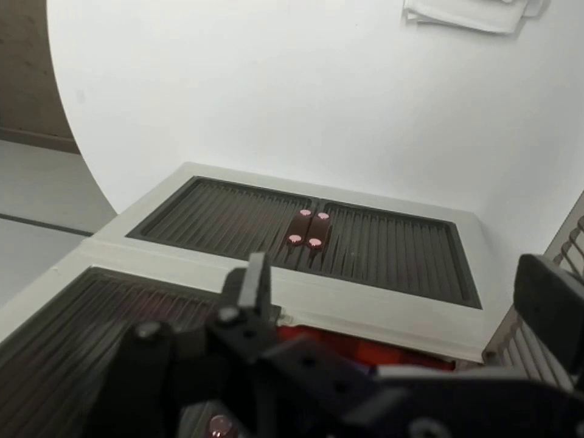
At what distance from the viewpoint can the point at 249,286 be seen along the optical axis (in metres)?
0.133

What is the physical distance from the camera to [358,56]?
2.027ft

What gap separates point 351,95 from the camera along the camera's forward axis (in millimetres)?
643

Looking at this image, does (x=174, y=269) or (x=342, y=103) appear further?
(x=342, y=103)

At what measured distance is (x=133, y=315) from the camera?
0.401m

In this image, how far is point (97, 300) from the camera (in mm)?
416

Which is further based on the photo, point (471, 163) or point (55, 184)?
point (55, 184)

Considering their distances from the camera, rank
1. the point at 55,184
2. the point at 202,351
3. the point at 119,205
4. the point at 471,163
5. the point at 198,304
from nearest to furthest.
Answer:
the point at 202,351
the point at 198,304
the point at 471,163
the point at 119,205
the point at 55,184

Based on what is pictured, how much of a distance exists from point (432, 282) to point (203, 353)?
1.424ft

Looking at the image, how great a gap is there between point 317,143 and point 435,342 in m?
0.371

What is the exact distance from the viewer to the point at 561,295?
131mm

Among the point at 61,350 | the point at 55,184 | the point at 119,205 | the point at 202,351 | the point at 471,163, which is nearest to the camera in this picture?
the point at 202,351

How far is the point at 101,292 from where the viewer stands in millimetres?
428

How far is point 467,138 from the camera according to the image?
0.633 meters

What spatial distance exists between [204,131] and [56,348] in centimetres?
43.7

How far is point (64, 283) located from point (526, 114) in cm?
59.8

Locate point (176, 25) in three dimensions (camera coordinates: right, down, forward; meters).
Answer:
(-0.169, -0.282, 0.659)

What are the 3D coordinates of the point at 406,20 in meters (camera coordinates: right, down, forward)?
(0.151, -0.261, 0.582)

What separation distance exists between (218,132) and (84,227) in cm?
57.2

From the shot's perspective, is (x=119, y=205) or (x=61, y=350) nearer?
(x=61, y=350)

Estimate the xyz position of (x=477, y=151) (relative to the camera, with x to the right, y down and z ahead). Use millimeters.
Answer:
(269, -98, 637)

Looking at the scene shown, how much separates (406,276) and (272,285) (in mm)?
161

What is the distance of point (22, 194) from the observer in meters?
1.216
